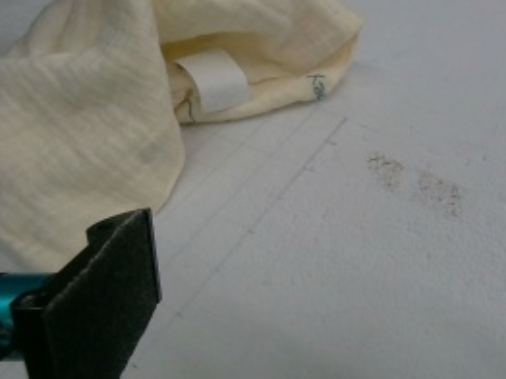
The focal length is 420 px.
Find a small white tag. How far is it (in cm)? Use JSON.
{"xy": [211, 66], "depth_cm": 23.0}
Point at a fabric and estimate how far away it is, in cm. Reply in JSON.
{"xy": [80, 101], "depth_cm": 19.1}
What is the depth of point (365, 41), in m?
0.299
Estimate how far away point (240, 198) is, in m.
0.202
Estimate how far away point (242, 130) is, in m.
0.237
